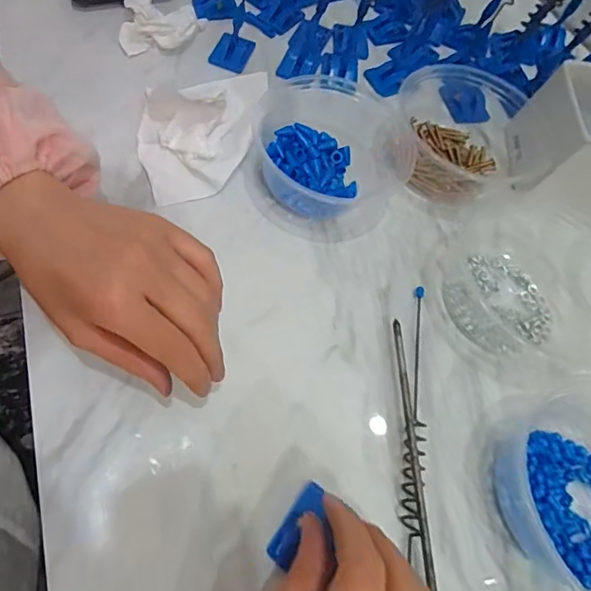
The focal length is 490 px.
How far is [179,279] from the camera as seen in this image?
0.25m

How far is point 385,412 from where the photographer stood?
344mm

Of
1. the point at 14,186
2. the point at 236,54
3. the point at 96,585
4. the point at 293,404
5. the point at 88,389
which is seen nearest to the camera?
the point at 14,186

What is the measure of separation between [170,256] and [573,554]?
27.3 centimetres

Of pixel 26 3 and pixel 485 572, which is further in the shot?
pixel 26 3

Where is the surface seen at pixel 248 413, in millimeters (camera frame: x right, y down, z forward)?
(-32, 69, 319)

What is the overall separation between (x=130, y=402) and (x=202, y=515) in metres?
0.07

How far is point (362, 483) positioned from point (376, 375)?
0.06 m

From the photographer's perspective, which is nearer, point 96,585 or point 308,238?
point 96,585

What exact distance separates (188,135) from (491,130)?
0.28 m

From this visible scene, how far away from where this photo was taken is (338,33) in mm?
450

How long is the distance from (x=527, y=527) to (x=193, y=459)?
0.19 metres

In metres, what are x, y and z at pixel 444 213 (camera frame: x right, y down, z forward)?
(0.115, -0.069, 0.409)

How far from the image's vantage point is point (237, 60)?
1.353 feet

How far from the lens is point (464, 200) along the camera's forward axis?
1.361 feet

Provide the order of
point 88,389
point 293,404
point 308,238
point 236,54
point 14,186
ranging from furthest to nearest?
1. point 236,54
2. point 308,238
3. point 293,404
4. point 88,389
5. point 14,186

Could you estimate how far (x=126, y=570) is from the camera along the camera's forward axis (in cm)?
27.4

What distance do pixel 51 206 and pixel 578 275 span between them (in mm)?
379

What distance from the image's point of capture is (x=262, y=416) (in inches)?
12.65

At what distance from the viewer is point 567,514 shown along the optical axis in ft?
1.12

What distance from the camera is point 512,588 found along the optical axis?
32.5 centimetres

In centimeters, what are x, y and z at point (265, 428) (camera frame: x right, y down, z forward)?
(-2.2, 7.7, 31.9)

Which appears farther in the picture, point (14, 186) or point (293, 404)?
point (293, 404)
